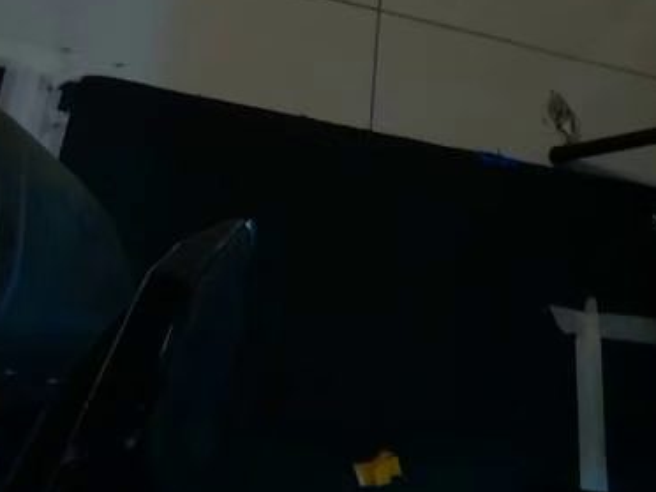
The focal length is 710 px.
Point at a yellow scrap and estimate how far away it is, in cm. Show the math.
Position in the image: (378, 469)
Edge pixels: (357, 480), (398, 461)
Apparent size = √((398 - 357)² + (480 - 461)²) = 45 px
Real size ≈ 4.6 cm
Depth = focal length · real size / apparent size = 710 · 4.6 / 45 = 72.6 cm
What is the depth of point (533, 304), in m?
0.859
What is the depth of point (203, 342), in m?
0.082
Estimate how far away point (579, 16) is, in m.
1.052
